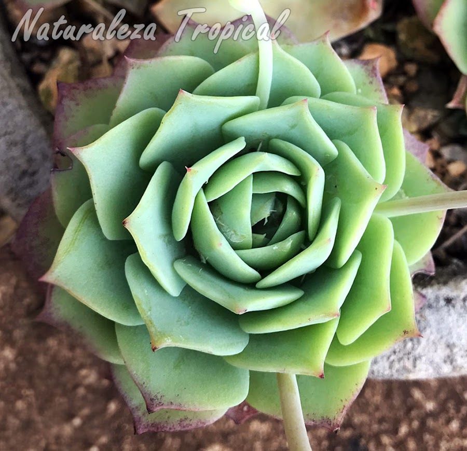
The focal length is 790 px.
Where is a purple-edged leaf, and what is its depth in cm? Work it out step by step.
Pixel: (180, 375)
Edge pixels: (119, 346), (244, 398)
Apparent size = √((244 − 119)² + (398 − 346)²) = 135 px
True size ≈ 4.6 cm
Depth = focal length × true size / apparent size = 790 × 4.6 / 135 = 26.9 cm
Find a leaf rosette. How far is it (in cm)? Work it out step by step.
Pixel: (231, 228)
Edge pixels: (22, 225), (436, 235)
Apparent size = √((436 − 22)² + (235 − 225)²) = 414 px
True size ≈ 13.6 cm
Depth = focal length × true size / apparent size = 790 × 13.6 / 414 = 26.0 cm
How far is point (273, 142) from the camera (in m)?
0.256
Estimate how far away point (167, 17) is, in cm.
34.9
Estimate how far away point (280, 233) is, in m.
0.254
